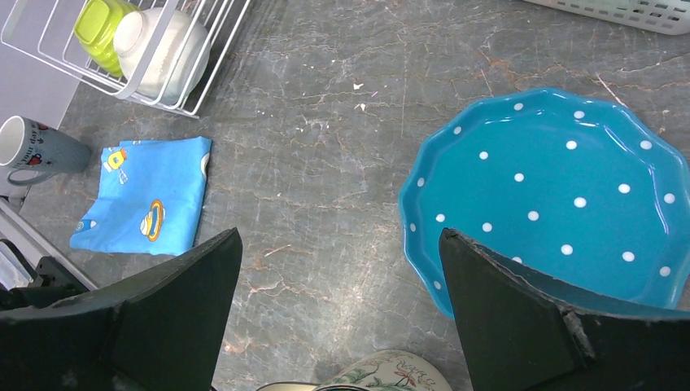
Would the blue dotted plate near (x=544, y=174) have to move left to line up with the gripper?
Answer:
Yes
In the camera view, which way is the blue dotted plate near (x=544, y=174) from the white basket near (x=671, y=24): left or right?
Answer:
Left
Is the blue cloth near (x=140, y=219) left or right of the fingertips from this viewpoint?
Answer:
Left
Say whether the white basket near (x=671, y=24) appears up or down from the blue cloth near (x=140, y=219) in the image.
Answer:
Up
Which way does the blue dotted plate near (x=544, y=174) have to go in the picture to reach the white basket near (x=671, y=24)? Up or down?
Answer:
Up
